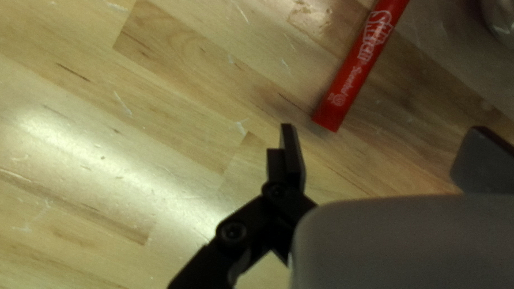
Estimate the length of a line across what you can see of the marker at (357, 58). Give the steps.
Physical span ≈ 1.7 cm
Edge pixels: (348, 53), (372, 67)
Span in pixels = √((372 − 348)² + (67 − 53)²) = 28 px
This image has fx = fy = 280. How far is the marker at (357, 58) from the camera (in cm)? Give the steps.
Distance = focal length × physical span ÷ span in pixels = 280 × 1.7 ÷ 28 = 17.0 cm
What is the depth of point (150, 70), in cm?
17.4
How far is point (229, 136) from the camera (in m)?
0.187
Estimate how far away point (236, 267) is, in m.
0.088
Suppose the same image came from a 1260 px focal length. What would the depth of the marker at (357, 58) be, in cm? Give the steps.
Distance = focal length × physical span ÷ span in pixels = 1260 × 1.7 ÷ 28 = 76.5 cm
